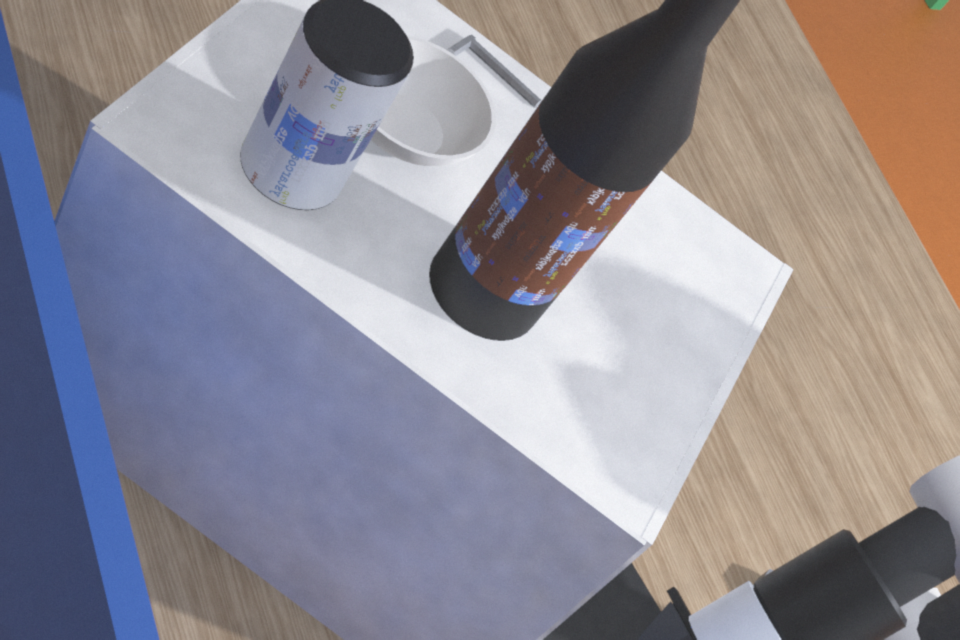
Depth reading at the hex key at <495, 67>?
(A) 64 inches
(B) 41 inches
B
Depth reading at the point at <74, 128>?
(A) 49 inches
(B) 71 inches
A
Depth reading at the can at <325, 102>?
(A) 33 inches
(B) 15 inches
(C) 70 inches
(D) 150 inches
A
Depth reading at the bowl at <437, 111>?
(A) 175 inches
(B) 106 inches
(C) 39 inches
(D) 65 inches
C
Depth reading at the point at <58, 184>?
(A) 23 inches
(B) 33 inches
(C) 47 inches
C
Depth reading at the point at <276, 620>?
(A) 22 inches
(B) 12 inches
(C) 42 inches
C
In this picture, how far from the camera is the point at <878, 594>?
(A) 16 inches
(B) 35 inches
B
